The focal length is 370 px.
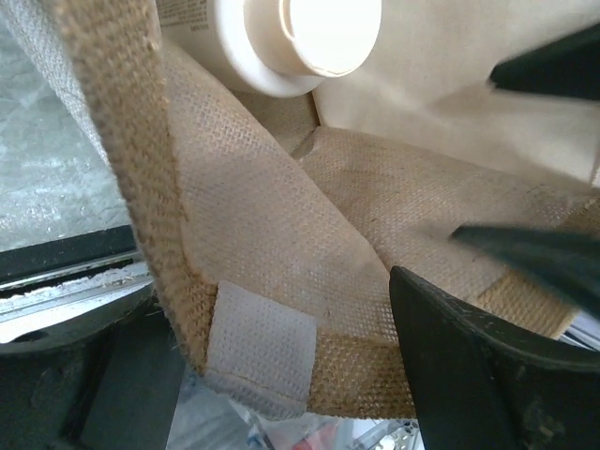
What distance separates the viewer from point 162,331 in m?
0.10

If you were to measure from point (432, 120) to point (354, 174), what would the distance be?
0.06 meters

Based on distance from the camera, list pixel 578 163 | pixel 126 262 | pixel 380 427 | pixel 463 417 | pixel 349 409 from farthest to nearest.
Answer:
1. pixel 380 427
2. pixel 126 262
3. pixel 578 163
4. pixel 349 409
5. pixel 463 417

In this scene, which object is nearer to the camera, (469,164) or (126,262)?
(469,164)

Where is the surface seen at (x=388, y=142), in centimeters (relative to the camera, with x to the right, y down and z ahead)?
(6.4, -6.1, 26.2)

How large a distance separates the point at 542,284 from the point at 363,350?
0.08 metres

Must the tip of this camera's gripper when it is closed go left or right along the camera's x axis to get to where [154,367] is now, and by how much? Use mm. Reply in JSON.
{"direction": "left", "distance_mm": 39}

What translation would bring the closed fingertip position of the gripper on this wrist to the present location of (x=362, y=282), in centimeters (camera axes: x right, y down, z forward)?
(2.5, 0.4, 0.1)

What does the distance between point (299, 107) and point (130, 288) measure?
207mm

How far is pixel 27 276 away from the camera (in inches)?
10.12

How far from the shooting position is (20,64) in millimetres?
211

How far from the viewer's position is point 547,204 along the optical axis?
18.5 cm

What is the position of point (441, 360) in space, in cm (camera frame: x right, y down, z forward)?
(4.2, 3.9, 10.8)

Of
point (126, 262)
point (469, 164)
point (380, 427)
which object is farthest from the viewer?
point (380, 427)

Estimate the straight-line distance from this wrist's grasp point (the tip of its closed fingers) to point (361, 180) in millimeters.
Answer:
102

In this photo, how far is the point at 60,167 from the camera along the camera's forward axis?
0.24 m

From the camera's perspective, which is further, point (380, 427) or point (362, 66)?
point (380, 427)

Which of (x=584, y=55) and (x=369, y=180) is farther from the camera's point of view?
(x=369, y=180)

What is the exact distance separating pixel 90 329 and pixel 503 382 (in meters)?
0.09

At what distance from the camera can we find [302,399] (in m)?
0.11

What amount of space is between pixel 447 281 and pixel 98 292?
25.7 cm

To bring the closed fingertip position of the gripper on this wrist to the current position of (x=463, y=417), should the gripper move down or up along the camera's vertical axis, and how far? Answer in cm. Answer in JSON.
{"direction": "down", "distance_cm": 3.0}

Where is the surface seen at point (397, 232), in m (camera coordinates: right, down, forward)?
(0.049, 0.003, 0.185)

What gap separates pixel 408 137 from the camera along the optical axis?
0.26 meters

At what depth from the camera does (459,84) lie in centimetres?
21.8

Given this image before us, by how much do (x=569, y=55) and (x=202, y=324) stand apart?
0.17m

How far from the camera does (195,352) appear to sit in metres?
0.10
